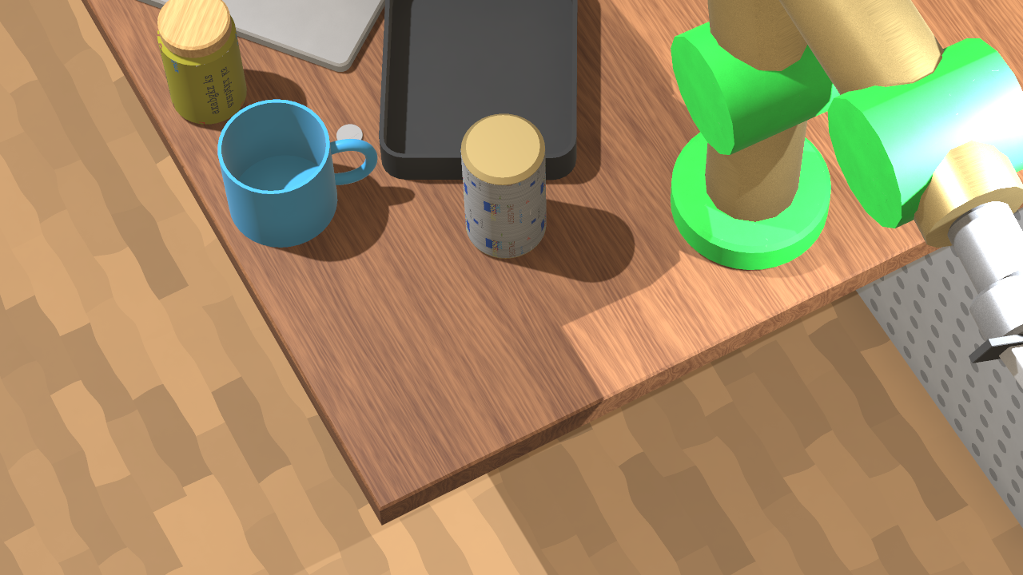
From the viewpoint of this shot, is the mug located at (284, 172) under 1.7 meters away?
no
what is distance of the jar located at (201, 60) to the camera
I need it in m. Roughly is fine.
2.2
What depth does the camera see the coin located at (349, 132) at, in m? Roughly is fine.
2.3
